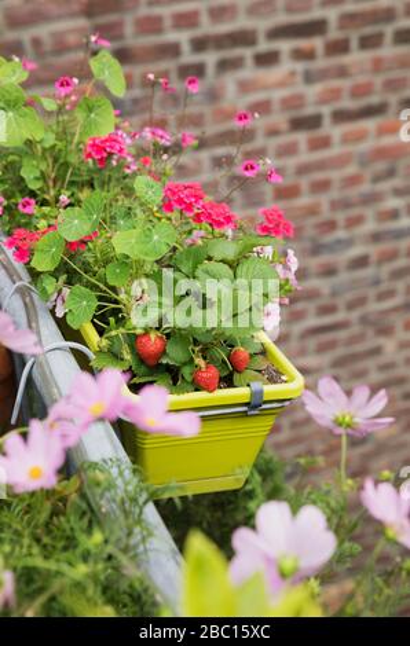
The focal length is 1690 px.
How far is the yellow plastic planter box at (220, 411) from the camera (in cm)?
204.5
